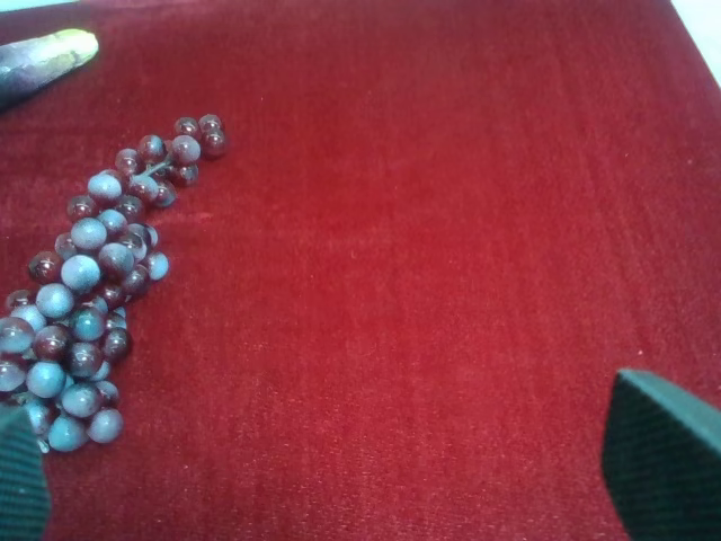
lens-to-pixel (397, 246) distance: 44.1 cm.
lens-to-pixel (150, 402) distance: 39.1 cm.
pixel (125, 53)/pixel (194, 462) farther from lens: Pixel (125, 53).
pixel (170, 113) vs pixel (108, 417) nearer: Pixel (108, 417).
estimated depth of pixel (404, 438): 37.1 cm.
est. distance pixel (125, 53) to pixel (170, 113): 8.4 cm.
